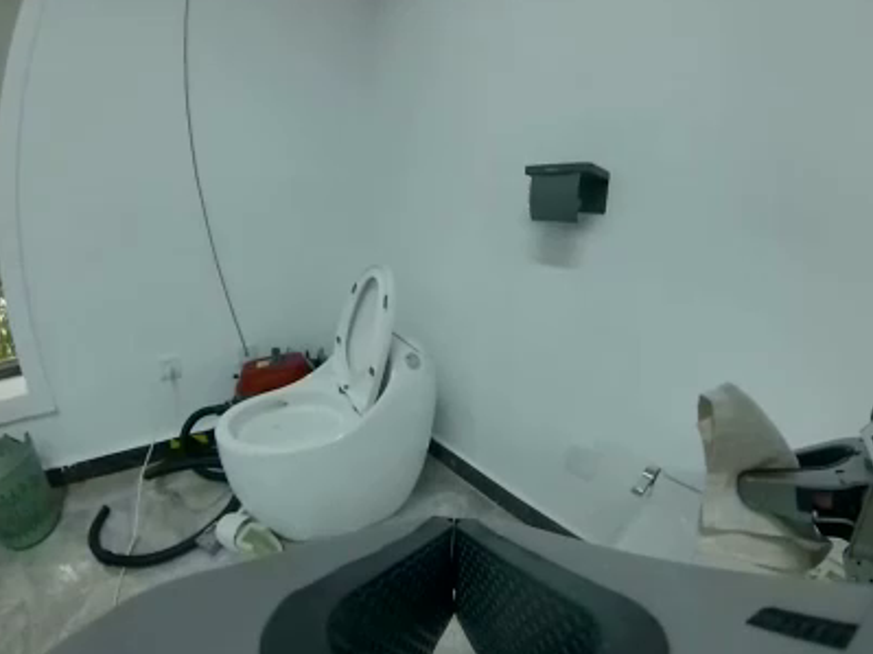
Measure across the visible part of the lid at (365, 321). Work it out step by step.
Actual size ~ 43.1 cm
Endpoints: (352, 404), (374, 268)
Size in pixels = sqrt((374 - 352)**2 + (404 - 268)**2) = 138 px
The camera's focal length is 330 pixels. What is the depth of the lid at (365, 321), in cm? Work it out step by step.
Depth = focal length * actual size / size in pixels = 330 * 43.1 / 138 = 103.1 cm
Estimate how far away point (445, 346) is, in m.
1.270
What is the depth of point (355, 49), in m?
1.233
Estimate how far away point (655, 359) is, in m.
0.719
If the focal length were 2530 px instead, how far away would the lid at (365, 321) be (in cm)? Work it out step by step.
Depth = focal length * actual size / size in pixels = 2530 * 43.1 / 138 = 790.2 cm
